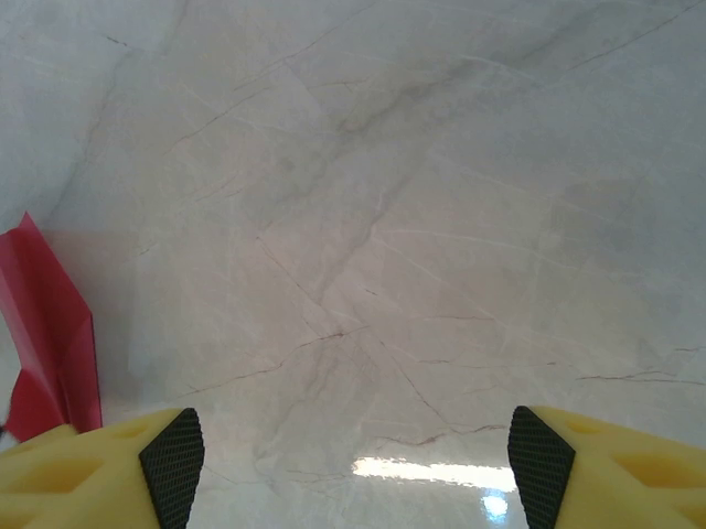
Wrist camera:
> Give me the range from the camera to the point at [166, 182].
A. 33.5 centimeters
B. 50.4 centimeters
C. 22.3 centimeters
C
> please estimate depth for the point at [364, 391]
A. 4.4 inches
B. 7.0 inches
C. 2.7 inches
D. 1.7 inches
B
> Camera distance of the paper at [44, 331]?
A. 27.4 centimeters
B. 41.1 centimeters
A
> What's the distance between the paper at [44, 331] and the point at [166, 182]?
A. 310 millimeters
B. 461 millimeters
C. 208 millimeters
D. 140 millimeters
D
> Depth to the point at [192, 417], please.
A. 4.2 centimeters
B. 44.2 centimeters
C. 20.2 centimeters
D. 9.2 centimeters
D
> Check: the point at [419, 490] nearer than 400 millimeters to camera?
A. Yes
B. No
A
